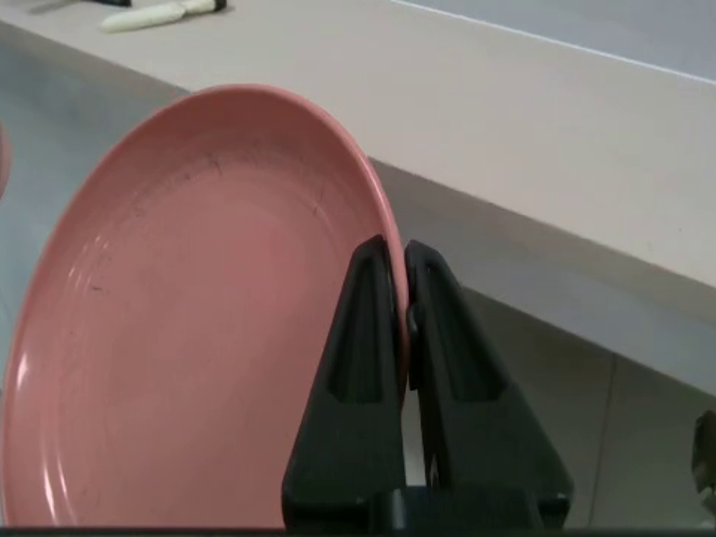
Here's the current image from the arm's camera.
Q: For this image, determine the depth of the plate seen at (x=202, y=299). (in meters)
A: 0.166 m
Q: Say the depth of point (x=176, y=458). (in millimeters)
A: 154 mm
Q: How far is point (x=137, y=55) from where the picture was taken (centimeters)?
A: 32.6 cm
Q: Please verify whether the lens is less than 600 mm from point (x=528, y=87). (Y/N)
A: Y
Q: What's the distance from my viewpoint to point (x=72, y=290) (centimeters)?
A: 18.6 cm
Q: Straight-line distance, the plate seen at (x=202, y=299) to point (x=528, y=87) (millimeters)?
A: 347 mm
